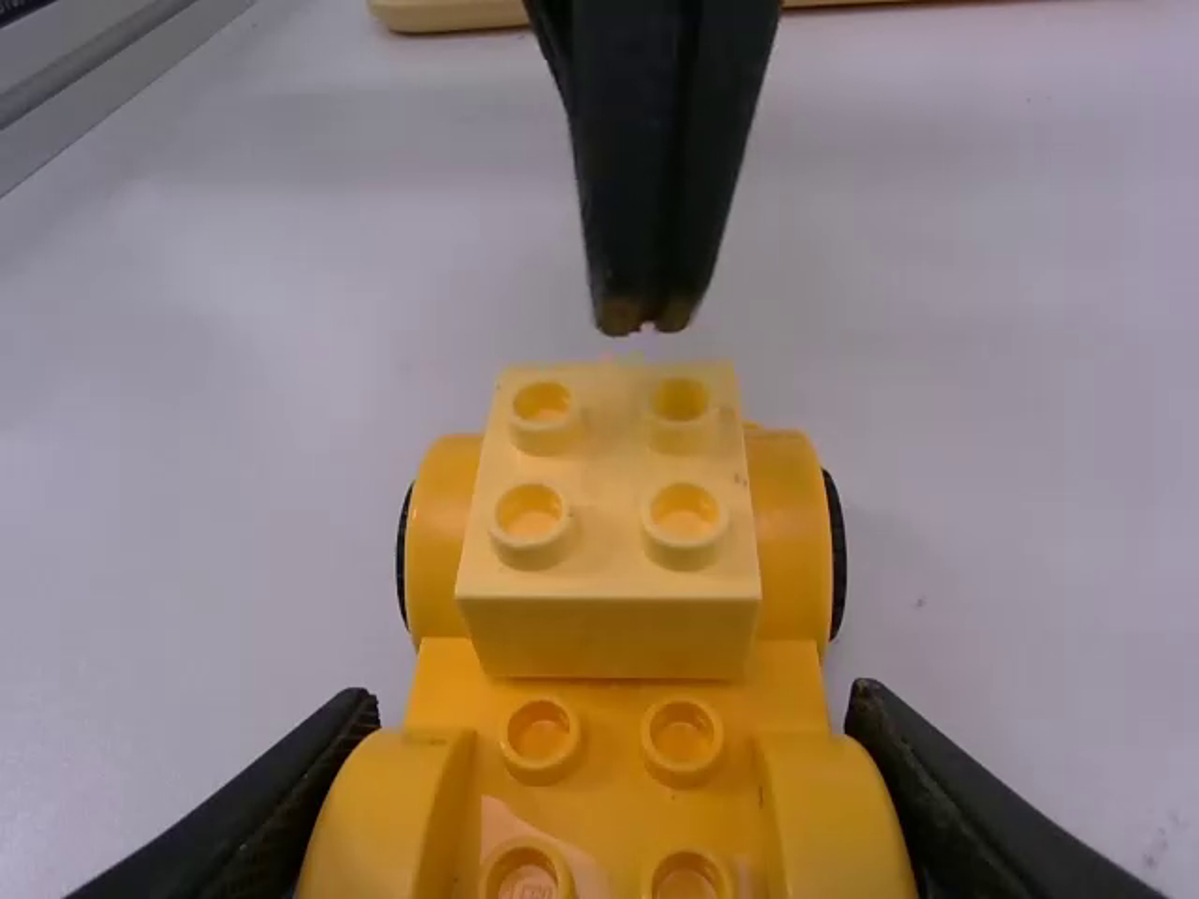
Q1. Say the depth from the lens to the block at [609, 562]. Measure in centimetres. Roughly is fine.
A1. 8 cm

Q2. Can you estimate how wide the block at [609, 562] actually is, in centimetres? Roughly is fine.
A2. 3 cm

